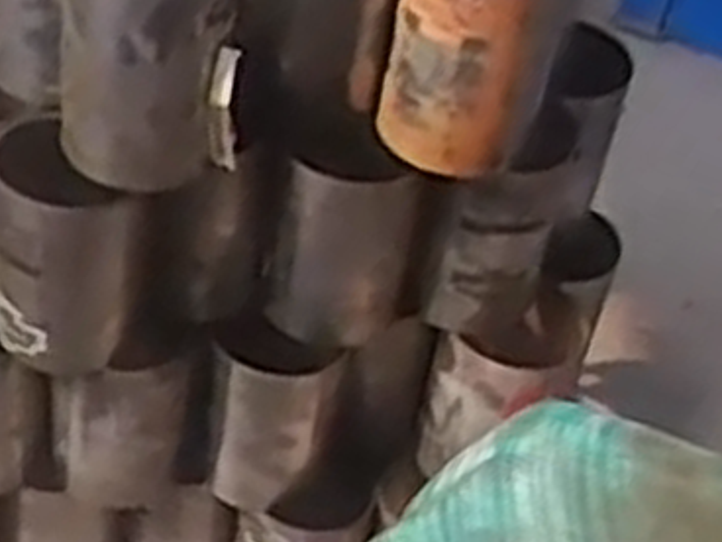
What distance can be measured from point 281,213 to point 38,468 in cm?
25.0

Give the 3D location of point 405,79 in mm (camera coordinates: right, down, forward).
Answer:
(24, -107, 888)

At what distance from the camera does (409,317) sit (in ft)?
3.25

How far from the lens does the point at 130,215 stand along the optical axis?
0.87 m

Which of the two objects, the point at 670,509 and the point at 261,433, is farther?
the point at 261,433

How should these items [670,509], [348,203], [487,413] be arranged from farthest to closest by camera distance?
[487,413] > [348,203] > [670,509]

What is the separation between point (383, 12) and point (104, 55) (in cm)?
16.9

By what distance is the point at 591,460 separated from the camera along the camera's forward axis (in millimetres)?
445

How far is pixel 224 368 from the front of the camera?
3.160 ft

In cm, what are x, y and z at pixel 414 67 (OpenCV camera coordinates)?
(2.9, -11.2, 88.0)

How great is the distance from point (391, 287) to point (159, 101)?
8.22 inches

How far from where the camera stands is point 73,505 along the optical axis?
1.03 metres

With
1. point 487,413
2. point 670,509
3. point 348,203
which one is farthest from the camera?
point 487,413

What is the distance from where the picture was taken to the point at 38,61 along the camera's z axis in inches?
35.30

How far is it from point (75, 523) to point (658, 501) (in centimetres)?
67.9

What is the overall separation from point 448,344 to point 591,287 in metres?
0.11

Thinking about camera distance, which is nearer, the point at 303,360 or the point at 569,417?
the point at 569,417

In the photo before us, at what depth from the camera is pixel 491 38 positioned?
0.85m

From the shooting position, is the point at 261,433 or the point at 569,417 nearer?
the point at 569,417

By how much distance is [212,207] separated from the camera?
2.971 ft

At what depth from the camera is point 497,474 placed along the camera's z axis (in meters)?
0.44

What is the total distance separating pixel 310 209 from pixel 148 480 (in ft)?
0.75

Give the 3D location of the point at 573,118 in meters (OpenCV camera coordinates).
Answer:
(0.126, -0.090, 0.961)
